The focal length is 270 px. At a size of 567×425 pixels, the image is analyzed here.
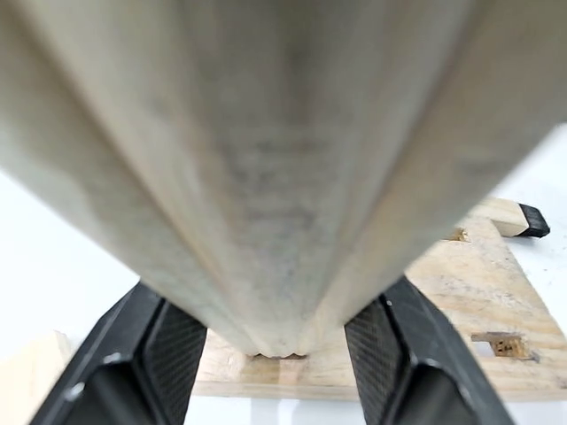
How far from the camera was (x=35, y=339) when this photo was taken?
137mm

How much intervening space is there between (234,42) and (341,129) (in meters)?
0.015

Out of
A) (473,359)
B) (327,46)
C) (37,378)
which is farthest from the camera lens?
(37,378)

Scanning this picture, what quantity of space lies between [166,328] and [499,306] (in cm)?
16.0

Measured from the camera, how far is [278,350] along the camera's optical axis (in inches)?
3.53

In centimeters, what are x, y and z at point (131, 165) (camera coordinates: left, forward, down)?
(2.0, 3.5, -0.8)

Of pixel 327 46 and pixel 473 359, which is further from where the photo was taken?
pixel 473 359

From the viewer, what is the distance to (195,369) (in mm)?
74

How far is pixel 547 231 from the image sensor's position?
9.69 inches

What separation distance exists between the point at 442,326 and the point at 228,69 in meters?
0.064

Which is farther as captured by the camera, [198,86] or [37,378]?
[37,378]

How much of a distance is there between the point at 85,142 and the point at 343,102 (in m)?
0.032

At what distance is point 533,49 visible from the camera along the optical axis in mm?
29

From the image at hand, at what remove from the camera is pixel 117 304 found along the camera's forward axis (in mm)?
63

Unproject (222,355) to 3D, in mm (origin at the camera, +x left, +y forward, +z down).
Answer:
(25, 113, 54)

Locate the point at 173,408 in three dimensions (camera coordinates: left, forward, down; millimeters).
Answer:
(26, 64, 44)

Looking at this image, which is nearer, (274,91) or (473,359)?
(274,91)

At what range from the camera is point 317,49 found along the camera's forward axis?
2.8cm

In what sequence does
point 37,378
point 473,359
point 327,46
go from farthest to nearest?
point 37,378, point 473,359, point 327,46

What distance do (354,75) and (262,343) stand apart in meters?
0.079

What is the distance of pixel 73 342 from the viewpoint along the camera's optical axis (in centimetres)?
14.3

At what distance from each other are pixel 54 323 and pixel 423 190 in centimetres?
19.3

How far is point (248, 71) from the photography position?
0.096 feet
